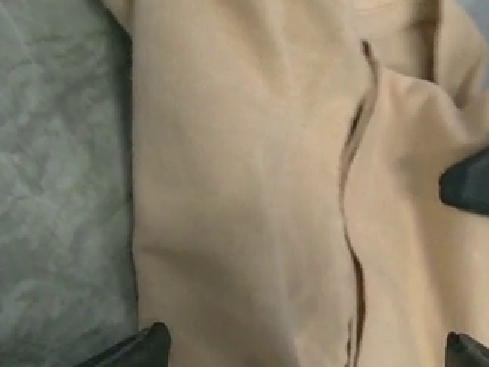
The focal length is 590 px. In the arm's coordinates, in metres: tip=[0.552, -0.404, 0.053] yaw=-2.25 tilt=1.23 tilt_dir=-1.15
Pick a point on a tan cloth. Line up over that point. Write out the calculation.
Tan cloth: at (308, 97)
Spot straight below the gripper: (266, 342)
Error right in the picture ~ 0.016 m
Error up in the picture ~ 0.073 m
Picture right, in the arm's axes = (cos(yaw), sin(yaw)) = (cos(-2.25), sin(-2.25)) = (-0.628, -0.778)
Picture up, in the arm's axes = (-sin(yaw), cos(yaw)) = (0.778, -0.628)
Move = error right * picture right + error up * picture up = 0.016 * (-0.628, -0.778) + 0.073 * (0.778, -0.628) = (0.047, -0.058) m
Target = tip + move = (0.552, -0.404) + (0.047, -0.058) = (0.599, -0.462) m
Distance to move = sqrt(0.047**2 + (-0.058)**2) = 0.075 m
Already lined up (within 0.02 m)? 0.075 >= 0.02, so no
